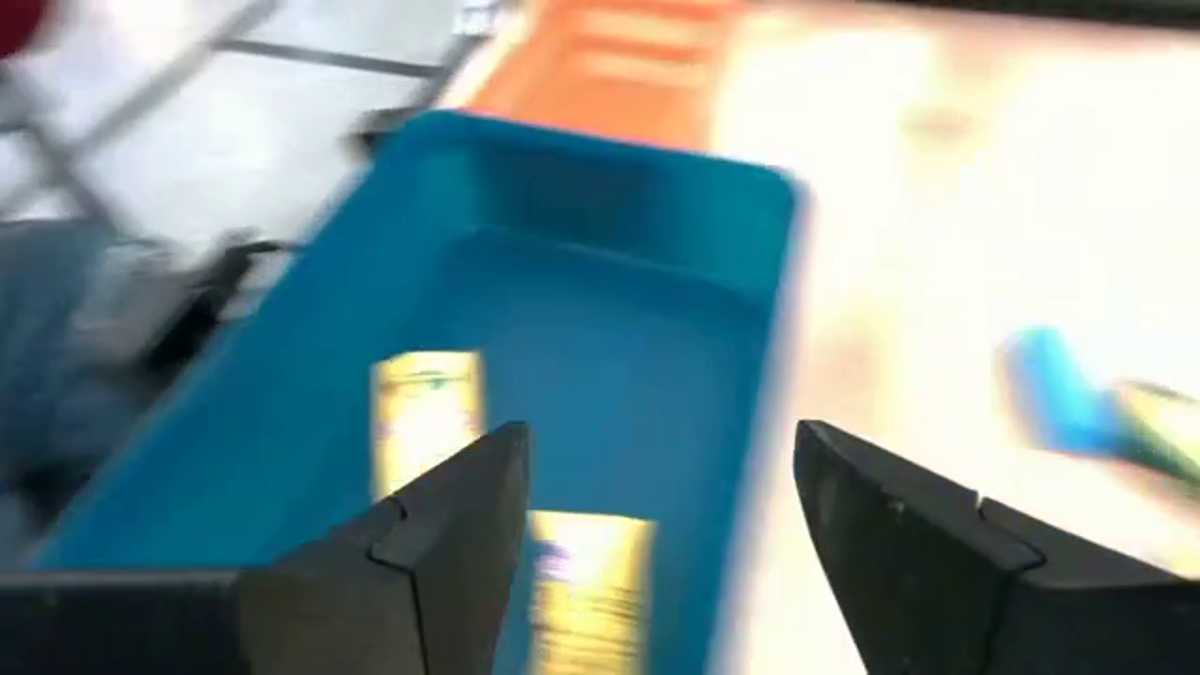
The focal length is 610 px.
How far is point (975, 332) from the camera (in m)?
0.28
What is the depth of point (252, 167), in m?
1.55
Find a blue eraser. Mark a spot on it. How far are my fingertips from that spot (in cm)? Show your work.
Where the fingertips would meet: at (661, 444), depth ≈ 10.9 cm
Blue eraser: at (1073, 411), depth ≈ 24.3 cm
Forward = object depth - fingertip depth = 24.3 - 10.9 = 13.4 cm
Right of the fingertips ≈ 18.0 cm
Down from the fingertips ≈ 1.0 cm
Total distance = sqrt(forward^2 + right^2 + down^2) = sqrt(13.4^2 + 18.0^2 + 1.0^2) = 22.5 cm
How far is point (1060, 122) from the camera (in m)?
0.37
